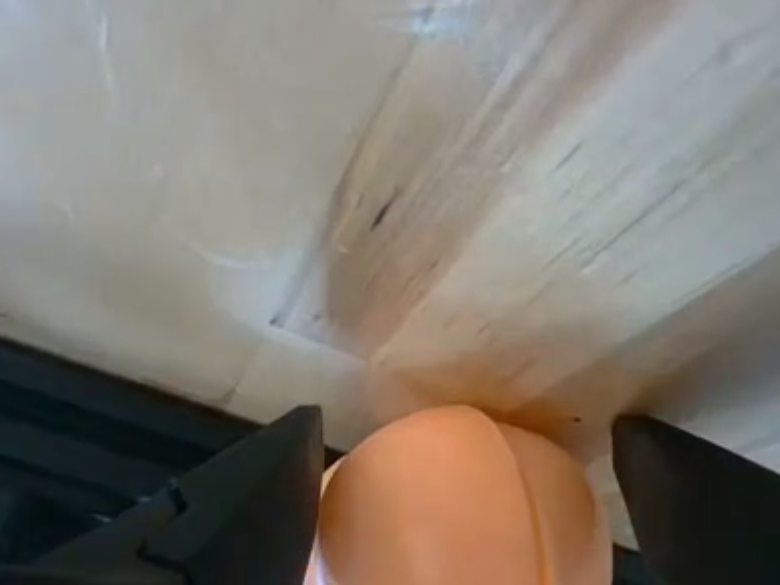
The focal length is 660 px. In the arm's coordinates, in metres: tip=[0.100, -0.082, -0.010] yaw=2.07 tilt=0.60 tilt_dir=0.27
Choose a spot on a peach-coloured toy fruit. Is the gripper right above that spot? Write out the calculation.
Peach-coloured toy fruit: pixel (460, 555)
Spot straight below the gripper: (474, 435)
Gap right in the image ~ 0.000 m
Gap up in the image ~ -0.002 m
Image right, in the arm's axes = (cos(yaw), sin(yaw)) = (cos(2.07), sin(2.07)) = (-0.479, 0.878)
Image up, in the arm's axes = (-sin(yaw), cos(yaw)) = (-0.878, -0.479)
Move = gap right * image right + gap up * image up = 0.000 * (-0.479, 0.878) + (-0.002) * (-0.878, -0.479) = (0.002, 0.001) m
New position = tip + move = (0.100, -0.082) + (0.002, 0.001) = (0.102, -0.081) m
Distance to move = sqrt(0.002**2 + 0.001**2) = 0.002 m
Lined up (within 0.02 m)? 0.002 < 0.02, so yes
